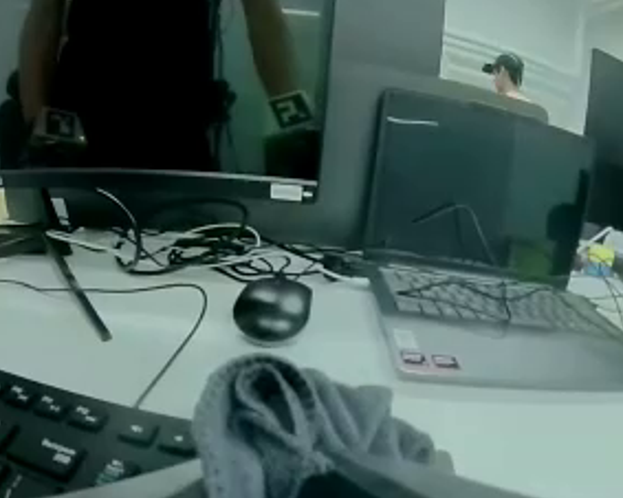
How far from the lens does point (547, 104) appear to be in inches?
115.57

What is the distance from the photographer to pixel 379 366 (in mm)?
217

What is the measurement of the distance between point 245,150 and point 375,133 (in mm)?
215

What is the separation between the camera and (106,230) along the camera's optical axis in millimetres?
417

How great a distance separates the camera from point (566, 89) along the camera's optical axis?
112.53 inches

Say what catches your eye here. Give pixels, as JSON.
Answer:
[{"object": "grey knitted cloth", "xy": [243, 459]}]

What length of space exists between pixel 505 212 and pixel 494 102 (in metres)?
0.135

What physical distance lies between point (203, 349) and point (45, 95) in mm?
239

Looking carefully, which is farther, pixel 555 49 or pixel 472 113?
pixel 555 49

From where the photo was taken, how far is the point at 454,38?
109.38 inches

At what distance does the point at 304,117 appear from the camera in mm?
222

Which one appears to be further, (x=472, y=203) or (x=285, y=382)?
(x=472, y=203)

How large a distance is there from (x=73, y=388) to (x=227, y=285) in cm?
17.3

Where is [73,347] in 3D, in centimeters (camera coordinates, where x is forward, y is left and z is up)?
(18.7, 16.3, -6.4)

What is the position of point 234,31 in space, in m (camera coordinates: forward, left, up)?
(0.205, 0.050, 0.150)

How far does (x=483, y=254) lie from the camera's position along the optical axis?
15.64 inches

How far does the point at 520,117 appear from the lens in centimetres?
36.1

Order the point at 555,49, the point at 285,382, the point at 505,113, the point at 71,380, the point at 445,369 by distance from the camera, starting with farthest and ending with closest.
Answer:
the point at 555,49 > the point at 505,113 > the point at 445,369 > the point at 71,380 > the point at 285,382
